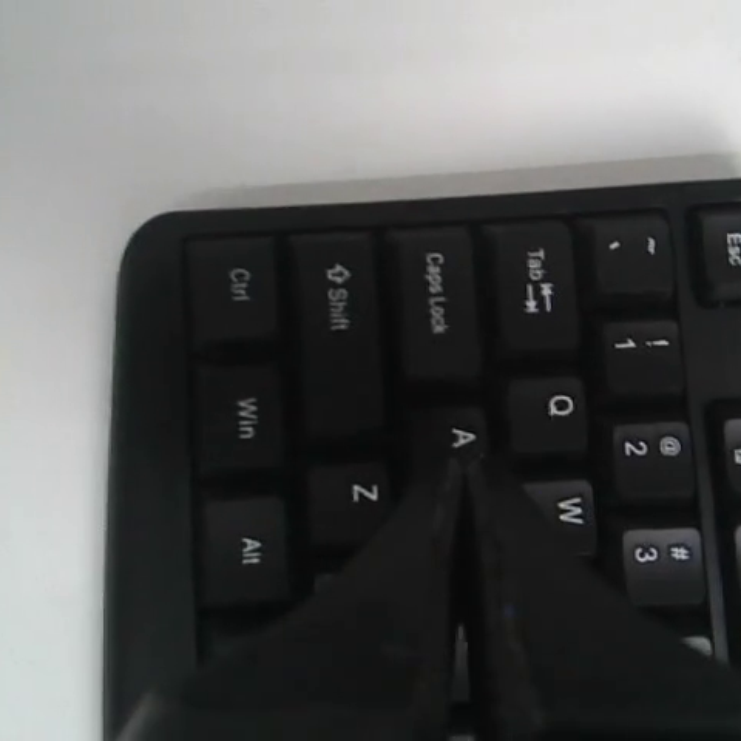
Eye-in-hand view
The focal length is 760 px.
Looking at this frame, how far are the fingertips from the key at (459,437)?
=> 0.027 m
